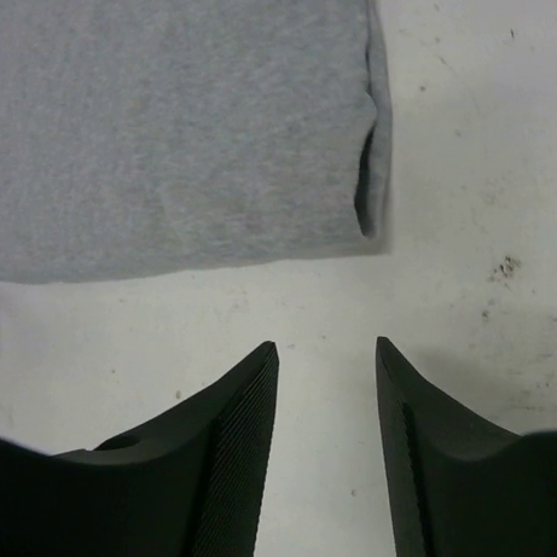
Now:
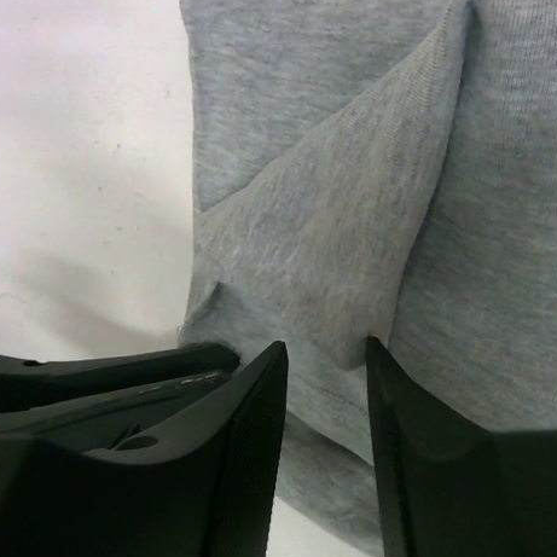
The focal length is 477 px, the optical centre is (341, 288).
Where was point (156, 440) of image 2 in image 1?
on the gripper
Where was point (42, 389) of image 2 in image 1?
out of view
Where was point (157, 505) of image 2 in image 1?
on the gripper
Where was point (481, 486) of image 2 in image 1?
on the gripper
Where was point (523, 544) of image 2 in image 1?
on the gripper
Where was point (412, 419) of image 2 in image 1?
on the gripper
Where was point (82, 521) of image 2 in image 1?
on the gripper
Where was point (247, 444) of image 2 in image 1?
on the gripper
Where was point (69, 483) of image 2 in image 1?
on the gripper
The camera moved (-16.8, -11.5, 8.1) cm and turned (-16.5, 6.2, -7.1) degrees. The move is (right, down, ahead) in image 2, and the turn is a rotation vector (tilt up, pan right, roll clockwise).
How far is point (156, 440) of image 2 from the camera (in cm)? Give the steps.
In image 1: it moves with the camera, so can't triangulate
Estimated depth ~ 7.5 cm
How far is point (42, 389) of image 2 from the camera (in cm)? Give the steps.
In image 1: out of view, so can't triangulate
Estimated depth ~ 18.3 cm
